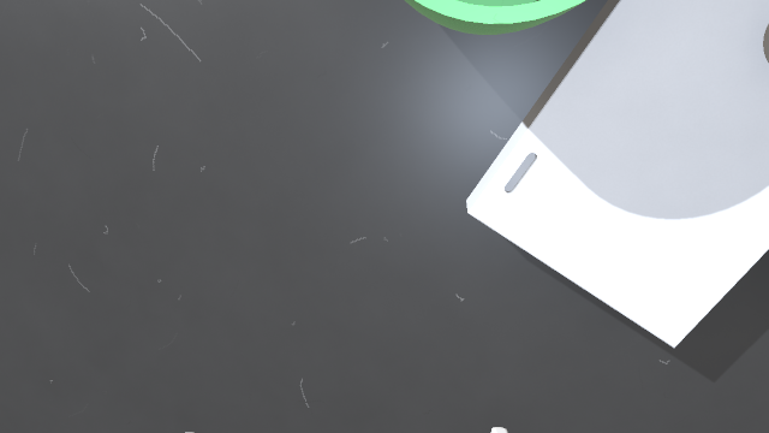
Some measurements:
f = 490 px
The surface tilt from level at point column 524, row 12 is 0°.
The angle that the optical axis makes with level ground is 74°.
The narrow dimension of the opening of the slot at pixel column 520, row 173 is 0.4 cm.
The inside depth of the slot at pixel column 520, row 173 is 0.5 cm.
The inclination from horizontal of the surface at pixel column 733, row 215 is 0°.
